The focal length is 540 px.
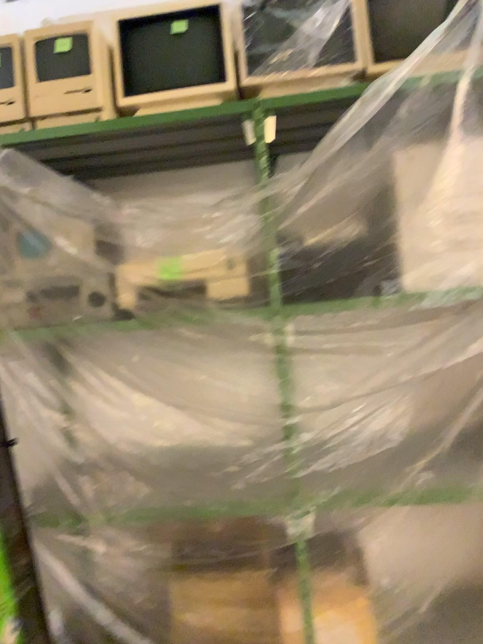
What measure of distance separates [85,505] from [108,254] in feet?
2.87

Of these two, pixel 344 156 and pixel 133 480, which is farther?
pixel 133 480

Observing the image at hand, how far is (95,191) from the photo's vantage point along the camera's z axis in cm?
211

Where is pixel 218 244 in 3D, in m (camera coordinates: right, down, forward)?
(-0.07, -0.22, 1.69)

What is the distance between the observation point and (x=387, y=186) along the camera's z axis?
166 cm

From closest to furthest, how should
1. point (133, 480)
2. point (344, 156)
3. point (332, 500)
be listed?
1. point (344, 156)
2. point (332, 500)
3. point (133, 480)

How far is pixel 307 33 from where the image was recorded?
70.0 inches

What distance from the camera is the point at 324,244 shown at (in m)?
1.84

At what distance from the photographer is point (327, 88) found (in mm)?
1771

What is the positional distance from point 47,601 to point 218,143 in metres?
1.82

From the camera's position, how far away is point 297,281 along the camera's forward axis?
1.76 meters

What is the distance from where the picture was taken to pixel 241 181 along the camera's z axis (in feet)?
7.71

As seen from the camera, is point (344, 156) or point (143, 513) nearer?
point (344, 156)

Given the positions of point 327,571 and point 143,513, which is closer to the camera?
point 327,571

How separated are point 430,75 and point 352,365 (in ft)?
3.04

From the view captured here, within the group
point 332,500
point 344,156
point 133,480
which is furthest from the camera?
point 133,480

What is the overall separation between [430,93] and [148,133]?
1097 mm

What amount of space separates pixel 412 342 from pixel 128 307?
0.94 m

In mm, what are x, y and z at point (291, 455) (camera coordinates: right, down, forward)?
(167, 457, 1747)

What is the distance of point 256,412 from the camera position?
1734 millimetres

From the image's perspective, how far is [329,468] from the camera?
1.74 metres

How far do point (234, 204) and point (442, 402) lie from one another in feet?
2.97

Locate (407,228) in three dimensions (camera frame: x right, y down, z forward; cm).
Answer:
(54, -28, 172)
